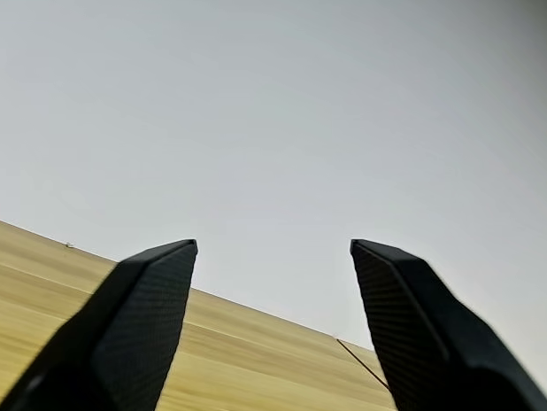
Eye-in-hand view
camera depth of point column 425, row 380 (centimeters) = 5.9
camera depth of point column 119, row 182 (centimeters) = 61.0
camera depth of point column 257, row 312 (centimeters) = 68.8
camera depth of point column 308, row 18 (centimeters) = 66.5
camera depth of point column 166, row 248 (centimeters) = 8.3
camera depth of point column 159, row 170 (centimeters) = 62.6
